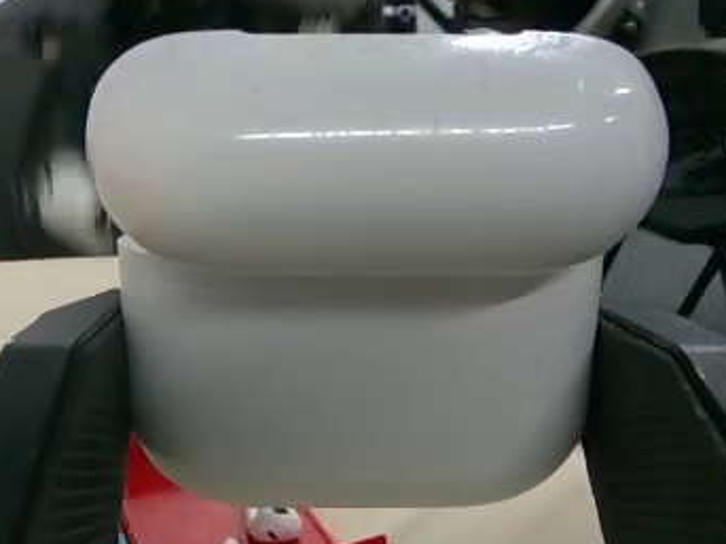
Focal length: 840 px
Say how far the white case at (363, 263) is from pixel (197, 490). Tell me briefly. Roughly 0.034 metres.
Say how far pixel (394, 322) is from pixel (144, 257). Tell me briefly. Roughly 0.026 metres.
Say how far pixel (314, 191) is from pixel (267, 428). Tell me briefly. Roughly 0.027 metres.
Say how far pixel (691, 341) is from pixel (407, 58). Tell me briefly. Roughly 0.038 metres.
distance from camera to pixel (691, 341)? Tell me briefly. Somewhere near 0.082 metres.
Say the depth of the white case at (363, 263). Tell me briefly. I'd say 0.079 metres.
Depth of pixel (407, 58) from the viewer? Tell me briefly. 0.080 metres or so.
